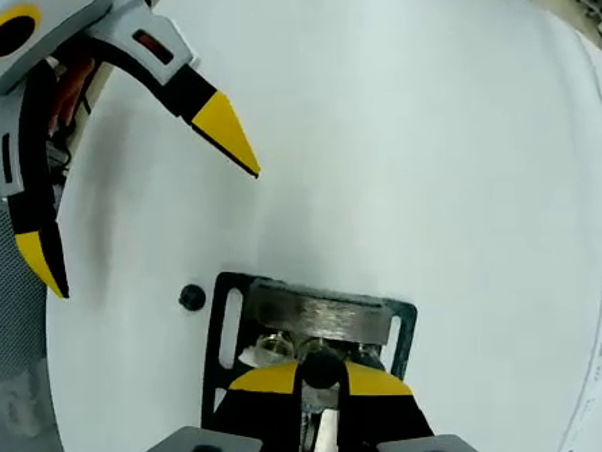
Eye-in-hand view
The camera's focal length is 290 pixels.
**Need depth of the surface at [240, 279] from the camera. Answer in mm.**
Approximately 183 mm.

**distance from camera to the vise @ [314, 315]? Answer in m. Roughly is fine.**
Depth: 0.14 m.

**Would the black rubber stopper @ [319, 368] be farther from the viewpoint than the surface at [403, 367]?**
No

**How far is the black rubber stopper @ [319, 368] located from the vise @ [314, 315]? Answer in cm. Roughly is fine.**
~3 cm

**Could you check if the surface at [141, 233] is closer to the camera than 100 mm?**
No

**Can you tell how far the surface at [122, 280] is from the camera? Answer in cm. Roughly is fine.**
Roughly 19 cm from the viewpoint.

